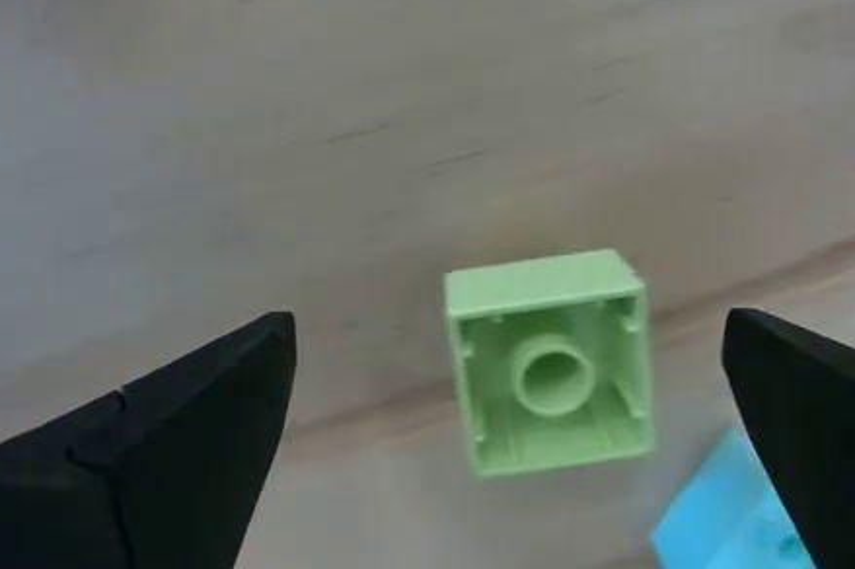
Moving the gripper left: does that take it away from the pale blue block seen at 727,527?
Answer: Yes.
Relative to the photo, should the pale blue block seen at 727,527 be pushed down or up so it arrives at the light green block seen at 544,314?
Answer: Up.
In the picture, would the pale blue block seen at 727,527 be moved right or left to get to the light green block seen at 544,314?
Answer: Left.
